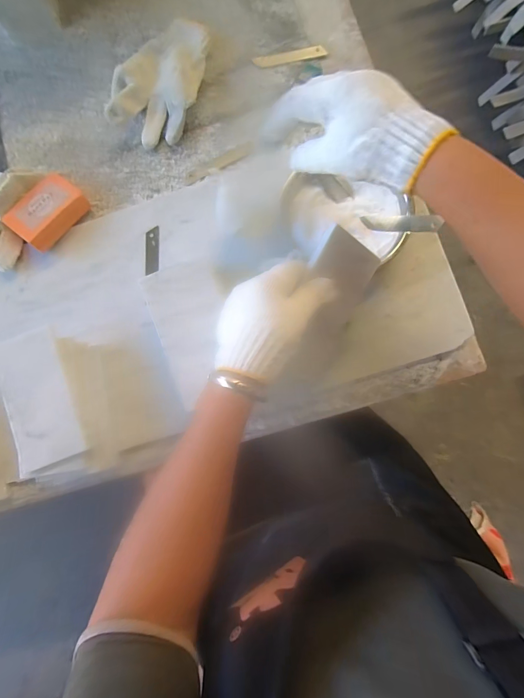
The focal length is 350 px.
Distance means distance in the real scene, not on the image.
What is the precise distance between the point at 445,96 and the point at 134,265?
5.109 feet

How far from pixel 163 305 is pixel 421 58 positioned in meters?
1.62

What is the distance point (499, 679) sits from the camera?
0.17 meters

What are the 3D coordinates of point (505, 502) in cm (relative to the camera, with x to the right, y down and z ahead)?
(70.0, 44.3, 102.2)

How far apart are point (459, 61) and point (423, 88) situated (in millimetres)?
144

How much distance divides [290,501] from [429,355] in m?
0.35

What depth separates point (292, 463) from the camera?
2.048 ft

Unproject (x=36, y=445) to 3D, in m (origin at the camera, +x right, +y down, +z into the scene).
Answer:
(-0.250, 0.107, 0.386)

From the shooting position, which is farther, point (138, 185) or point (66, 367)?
point (138, 185)

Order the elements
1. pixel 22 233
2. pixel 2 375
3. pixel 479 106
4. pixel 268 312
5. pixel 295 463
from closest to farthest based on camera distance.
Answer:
pixel 268 312 → pixel 2 375 → pixel 22 233 → pixel 295 463 → pixel 479 106

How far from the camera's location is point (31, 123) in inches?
19.96

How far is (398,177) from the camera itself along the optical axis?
10.54 inches

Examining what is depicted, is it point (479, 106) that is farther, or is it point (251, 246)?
point (479, 106)

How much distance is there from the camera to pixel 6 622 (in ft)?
4.13

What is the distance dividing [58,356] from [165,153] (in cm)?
31.0

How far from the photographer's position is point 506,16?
1.09 meters

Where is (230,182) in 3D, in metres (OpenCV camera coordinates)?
(-0.042, -0.221, 0.463)

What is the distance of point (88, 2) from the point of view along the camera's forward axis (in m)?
0.52

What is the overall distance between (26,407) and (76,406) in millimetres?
53

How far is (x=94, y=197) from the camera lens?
485mm

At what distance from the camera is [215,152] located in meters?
0.48

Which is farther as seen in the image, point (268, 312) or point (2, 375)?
point (2, 375)

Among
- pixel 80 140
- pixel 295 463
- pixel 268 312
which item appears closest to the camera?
pixel 268 312
